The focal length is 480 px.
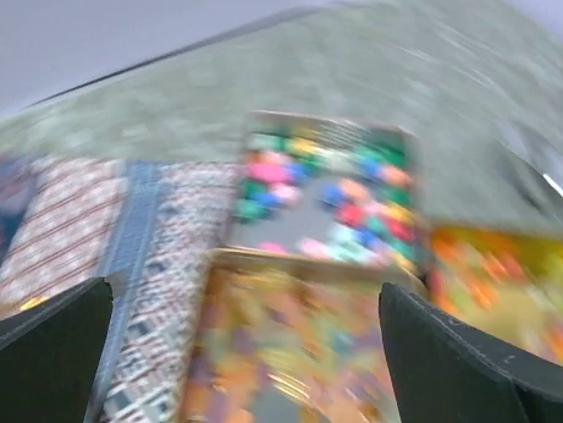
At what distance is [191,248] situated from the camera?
0.455 meters

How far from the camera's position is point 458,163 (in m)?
0.551

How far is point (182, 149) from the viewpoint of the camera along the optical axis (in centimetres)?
53.4

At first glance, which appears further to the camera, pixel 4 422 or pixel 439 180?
pixel 439 180

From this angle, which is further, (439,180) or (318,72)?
(318,72)

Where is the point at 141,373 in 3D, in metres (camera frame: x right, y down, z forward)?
(-0.117, 0.134, 0.386)

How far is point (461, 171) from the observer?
1.779ft

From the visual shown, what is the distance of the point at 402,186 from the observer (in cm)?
50.2

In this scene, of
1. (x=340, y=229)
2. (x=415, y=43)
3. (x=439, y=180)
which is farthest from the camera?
(x=415, y=43)

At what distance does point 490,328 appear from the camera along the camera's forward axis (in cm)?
42.8

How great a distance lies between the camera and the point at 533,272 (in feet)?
1.518

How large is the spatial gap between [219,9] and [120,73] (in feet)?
0.504

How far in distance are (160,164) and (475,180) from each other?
1.132 ft

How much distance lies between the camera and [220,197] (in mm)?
488

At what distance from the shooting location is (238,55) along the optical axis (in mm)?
635

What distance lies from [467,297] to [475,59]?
1.225 ft

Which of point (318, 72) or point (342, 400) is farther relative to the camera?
point (318, 72)

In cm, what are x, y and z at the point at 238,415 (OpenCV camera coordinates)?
(-3.3, 15.9, 36.4)

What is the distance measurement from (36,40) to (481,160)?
0.513 m

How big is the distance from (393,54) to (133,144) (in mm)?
367

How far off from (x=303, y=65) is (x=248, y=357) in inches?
15.68

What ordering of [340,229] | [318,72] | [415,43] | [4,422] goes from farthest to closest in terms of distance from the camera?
[415,43] → [318,72] → [340,229] → [4,422]

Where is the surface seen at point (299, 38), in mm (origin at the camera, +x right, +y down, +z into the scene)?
(24, -235, 666)
